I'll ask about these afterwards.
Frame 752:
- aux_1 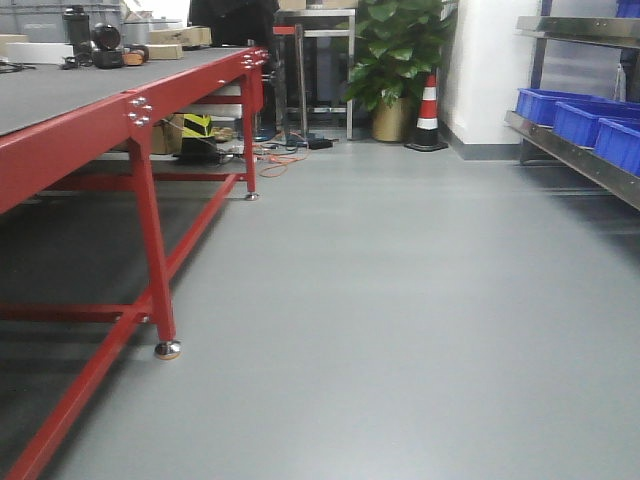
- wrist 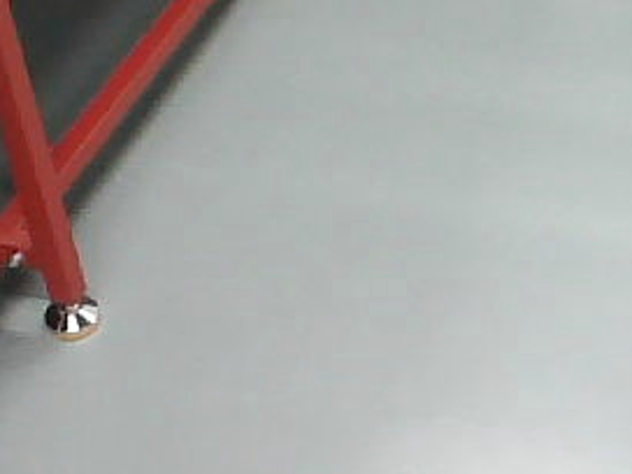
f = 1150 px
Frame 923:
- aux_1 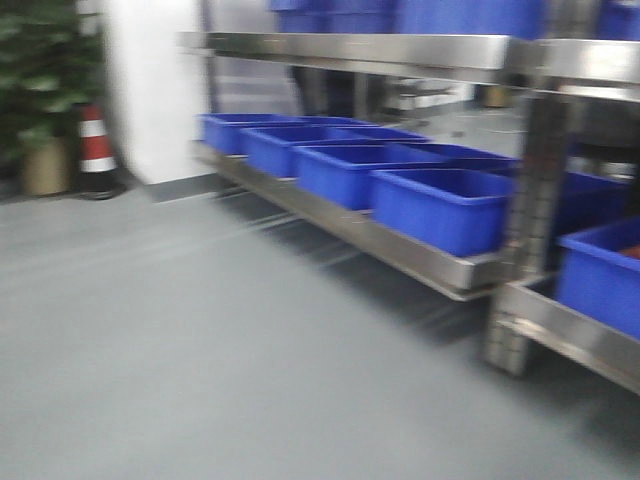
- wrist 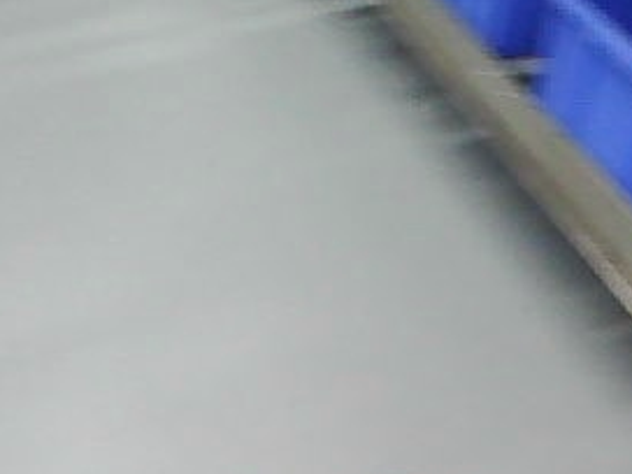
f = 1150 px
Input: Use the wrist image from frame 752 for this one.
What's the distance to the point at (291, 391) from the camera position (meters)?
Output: 1.55
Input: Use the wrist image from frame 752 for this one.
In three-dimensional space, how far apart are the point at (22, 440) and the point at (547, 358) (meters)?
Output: 0.71
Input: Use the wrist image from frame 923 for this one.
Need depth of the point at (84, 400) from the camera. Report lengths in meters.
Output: 1.55
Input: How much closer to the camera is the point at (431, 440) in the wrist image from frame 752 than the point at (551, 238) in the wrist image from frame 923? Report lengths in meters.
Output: 0.26
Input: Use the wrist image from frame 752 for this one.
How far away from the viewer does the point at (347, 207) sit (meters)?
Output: 1.82
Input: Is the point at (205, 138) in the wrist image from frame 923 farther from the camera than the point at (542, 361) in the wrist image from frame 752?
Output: Yes
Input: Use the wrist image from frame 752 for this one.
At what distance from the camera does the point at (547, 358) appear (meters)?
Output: 1.58
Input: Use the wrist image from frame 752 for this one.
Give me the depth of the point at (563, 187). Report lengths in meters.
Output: 1.84
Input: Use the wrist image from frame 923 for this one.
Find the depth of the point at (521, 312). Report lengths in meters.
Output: 1.63
